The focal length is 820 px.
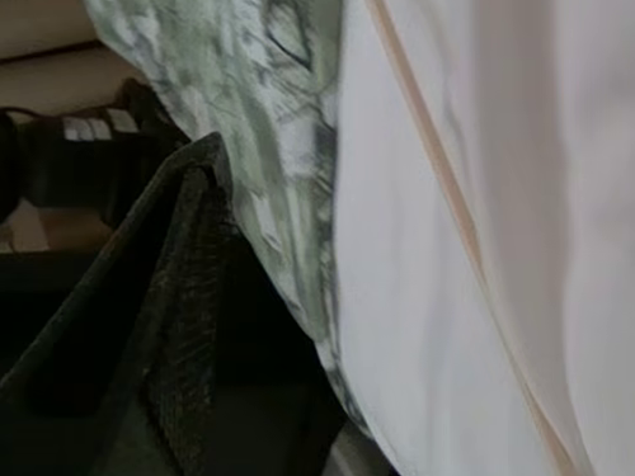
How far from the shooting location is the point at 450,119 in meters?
0.17

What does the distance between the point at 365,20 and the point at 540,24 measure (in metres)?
0.08

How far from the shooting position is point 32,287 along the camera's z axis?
495 millimetres

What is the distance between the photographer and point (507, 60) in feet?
0.47

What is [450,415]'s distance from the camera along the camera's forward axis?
0.772ft

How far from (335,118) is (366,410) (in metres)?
0.13

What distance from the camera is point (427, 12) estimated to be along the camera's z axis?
0.17m

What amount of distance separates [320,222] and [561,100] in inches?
6.27

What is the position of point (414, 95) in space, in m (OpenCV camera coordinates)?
(0.023, -0.033, 0.188)

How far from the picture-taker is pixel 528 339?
0.17m

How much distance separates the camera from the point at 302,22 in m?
0.24

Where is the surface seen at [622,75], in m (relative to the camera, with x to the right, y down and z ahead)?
(0.046, -0.024, 0.118)

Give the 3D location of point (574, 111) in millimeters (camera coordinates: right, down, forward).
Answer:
(42, -21, 131)

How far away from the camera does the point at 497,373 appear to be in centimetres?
19.1

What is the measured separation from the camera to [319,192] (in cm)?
27.7

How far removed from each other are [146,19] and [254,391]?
222mm
